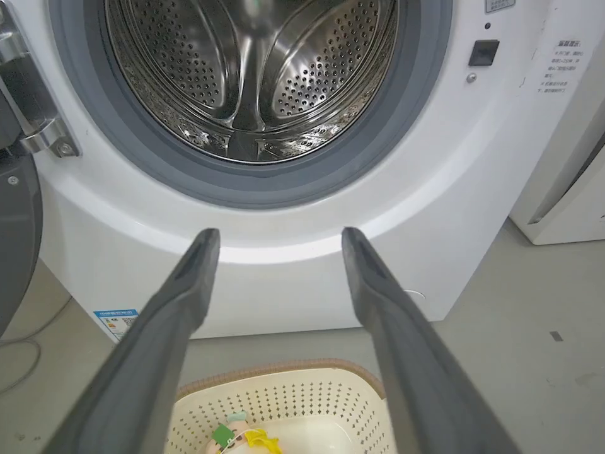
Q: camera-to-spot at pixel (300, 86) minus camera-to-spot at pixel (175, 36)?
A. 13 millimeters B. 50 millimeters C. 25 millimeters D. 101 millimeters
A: D.
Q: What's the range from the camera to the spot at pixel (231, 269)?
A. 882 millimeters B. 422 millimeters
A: B.
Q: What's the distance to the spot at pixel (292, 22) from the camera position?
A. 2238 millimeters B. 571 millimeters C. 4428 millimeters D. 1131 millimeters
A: B.
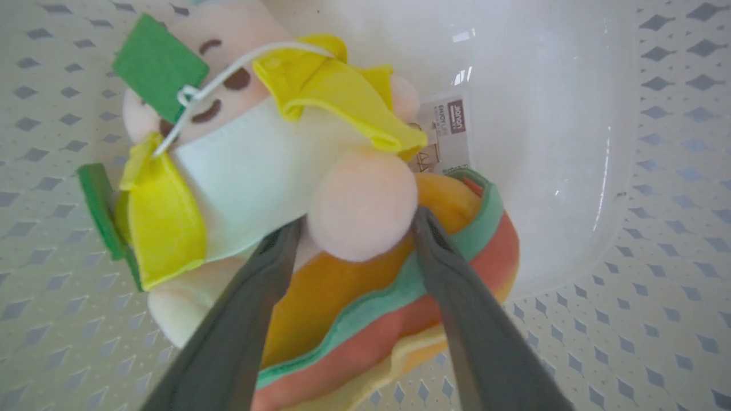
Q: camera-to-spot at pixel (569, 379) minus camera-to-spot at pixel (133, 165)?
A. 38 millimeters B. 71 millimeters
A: A.
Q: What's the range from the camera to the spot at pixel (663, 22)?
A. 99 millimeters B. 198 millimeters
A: A.
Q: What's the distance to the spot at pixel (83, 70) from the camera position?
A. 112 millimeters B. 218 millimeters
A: A.
